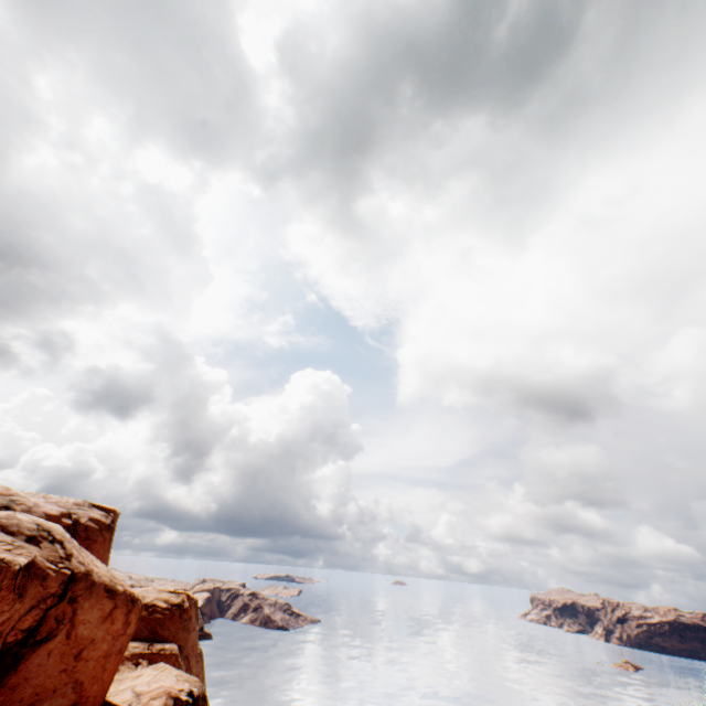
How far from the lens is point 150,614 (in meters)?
41.7

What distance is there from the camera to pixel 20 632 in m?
20.6

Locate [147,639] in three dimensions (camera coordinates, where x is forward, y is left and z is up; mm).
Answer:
(40219, 23440, -32615)

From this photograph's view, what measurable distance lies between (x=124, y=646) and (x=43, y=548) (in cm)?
1028

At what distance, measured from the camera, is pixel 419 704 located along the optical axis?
71.0 meters

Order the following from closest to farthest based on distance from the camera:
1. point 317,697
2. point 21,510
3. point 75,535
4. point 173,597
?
1. point 21,510
2. point 75,535
3. point 173,597
4. point 317,697

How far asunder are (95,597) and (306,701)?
66086mm

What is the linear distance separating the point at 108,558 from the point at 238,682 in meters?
60.6

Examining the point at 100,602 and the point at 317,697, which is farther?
the point at 317,697

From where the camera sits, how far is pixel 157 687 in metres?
27.4

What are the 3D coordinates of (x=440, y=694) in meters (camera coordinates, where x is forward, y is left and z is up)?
(77.06, -19.15, -74.53)

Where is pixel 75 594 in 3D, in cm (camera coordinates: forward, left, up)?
(2436, 1914, -1663)

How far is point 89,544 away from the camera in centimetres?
3209

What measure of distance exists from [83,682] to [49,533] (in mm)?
10045

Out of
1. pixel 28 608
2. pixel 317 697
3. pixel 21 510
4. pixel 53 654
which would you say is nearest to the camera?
pixel 28 608

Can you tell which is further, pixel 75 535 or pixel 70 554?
pixel 75 535

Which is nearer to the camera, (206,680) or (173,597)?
(173,597)

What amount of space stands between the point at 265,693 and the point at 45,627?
6902 cm

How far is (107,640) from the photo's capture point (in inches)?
1015

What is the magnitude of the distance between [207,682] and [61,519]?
6868cm

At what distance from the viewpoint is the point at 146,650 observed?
125ft

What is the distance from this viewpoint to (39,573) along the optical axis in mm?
22188

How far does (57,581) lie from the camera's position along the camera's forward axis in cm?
2288
